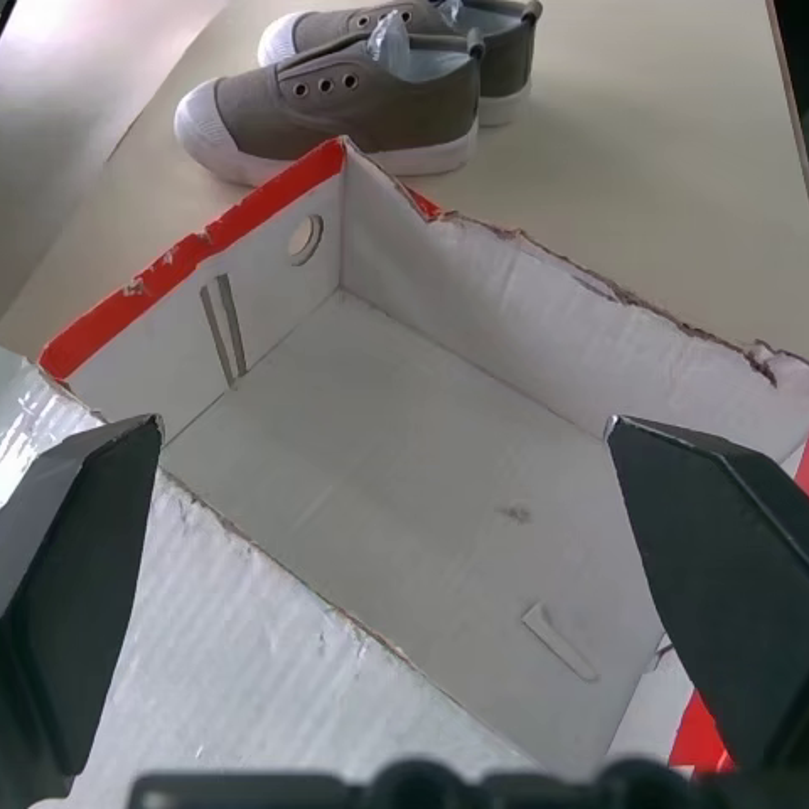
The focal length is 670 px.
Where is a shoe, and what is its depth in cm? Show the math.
Location: (405, 108)
Opposite edges: (175, 115), (478, 97)
Span in pixels = √((478 - 175)² + (115 - 97)²) = 304 px
Physical span ≈ 16.2 cm
Depth = focal length · physical span / span in pixels = 670 · 16.2 / 304 = 35.7 cm
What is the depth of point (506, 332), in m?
0.263
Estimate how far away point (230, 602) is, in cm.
16.1
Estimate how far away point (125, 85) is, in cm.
41.6
